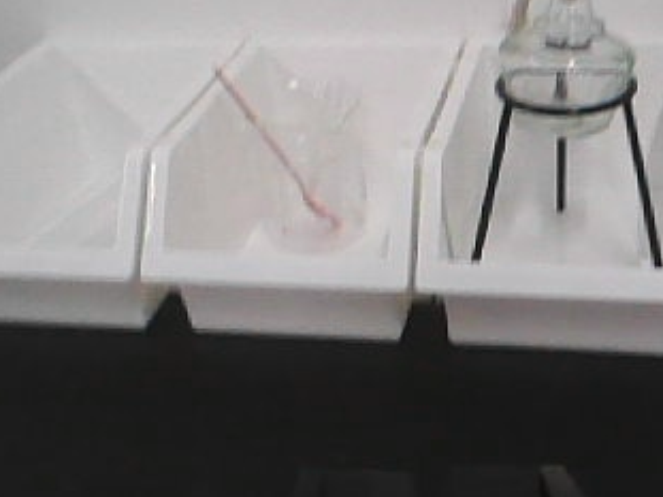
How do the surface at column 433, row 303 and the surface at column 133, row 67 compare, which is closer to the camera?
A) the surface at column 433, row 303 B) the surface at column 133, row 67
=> A)
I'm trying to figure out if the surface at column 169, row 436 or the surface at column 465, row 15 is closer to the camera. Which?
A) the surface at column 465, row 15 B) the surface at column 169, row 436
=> B)
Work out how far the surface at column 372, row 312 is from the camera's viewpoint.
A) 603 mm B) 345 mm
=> A)
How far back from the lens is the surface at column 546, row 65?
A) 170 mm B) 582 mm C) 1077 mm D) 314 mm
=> B)
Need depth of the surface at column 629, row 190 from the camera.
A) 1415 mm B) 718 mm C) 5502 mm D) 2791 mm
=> B)
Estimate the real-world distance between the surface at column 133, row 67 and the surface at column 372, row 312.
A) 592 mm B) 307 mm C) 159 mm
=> B)
